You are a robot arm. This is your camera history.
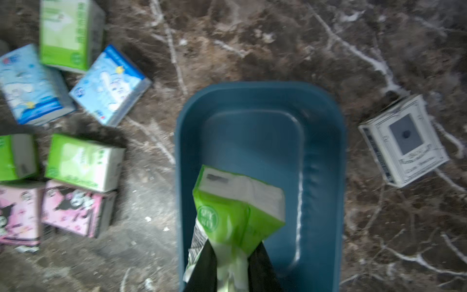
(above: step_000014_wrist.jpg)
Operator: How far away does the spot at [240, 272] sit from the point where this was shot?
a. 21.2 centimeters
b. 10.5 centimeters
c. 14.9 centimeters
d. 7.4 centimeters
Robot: d. 7.4 centimeters
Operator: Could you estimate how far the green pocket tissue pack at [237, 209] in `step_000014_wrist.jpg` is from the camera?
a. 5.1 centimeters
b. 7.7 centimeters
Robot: b. 7.7 centimeters
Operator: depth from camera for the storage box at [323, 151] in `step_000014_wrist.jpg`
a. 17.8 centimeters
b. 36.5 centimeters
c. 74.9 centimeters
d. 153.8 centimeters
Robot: a. 17.8 centimeters
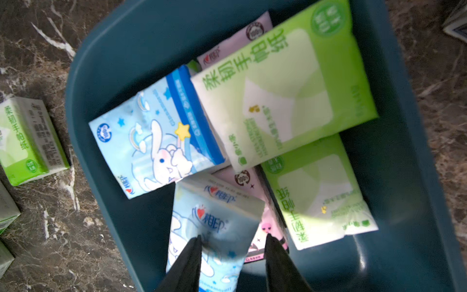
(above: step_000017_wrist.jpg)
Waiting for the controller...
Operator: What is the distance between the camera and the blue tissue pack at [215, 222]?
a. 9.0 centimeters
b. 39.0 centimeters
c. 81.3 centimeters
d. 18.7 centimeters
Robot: a. 9.0 centimeters
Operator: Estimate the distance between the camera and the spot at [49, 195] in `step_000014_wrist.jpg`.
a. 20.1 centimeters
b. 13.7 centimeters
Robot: a. 20.1 centimeters
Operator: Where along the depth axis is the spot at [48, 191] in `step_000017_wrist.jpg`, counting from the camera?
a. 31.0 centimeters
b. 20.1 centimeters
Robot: b. 20.1 centimeters
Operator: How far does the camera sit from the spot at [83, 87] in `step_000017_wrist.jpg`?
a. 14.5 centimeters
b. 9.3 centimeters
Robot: b. 9.3 centimeters
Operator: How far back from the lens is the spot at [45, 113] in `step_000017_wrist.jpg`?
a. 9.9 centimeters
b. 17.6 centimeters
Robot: b. 17.6 centimeters
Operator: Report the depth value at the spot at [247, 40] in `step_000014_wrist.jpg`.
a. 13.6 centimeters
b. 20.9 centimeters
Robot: b. 20.9 centimeters
